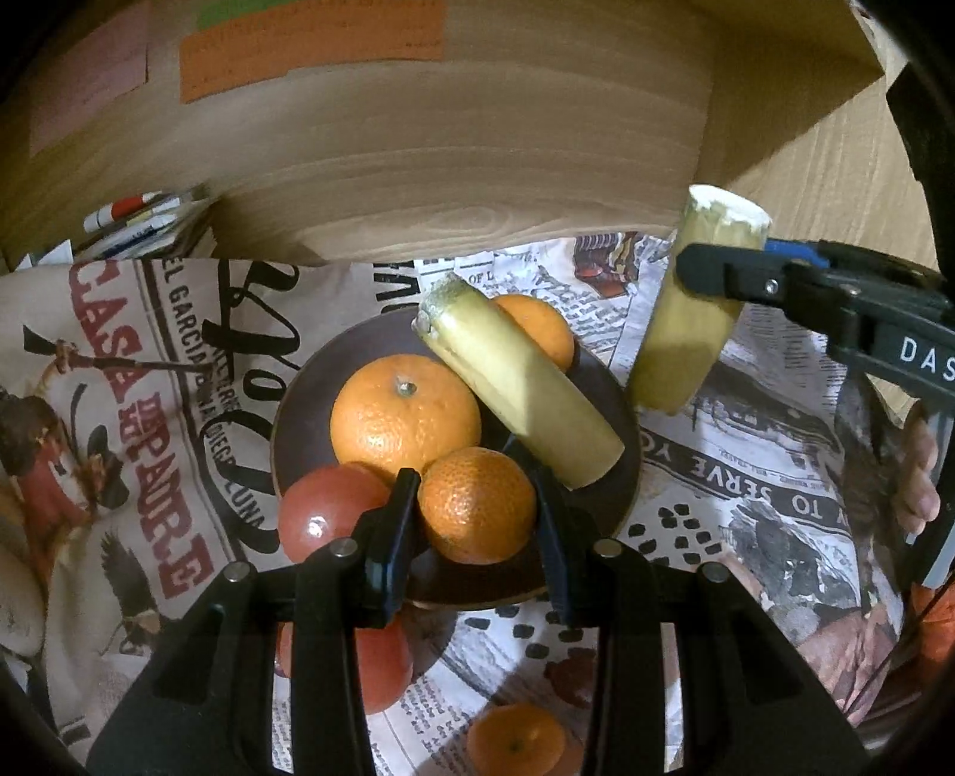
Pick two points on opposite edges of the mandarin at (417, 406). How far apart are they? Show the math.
True size ≈ 6.2 cm
Opposite edges: (333, 451), (463, 382)
Size in the image = sqrt((463 - 333)^2 + (451 - 382)^2) = 147 px
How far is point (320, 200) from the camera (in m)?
0.249
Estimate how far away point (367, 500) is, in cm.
11.5
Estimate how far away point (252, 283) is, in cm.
19.9
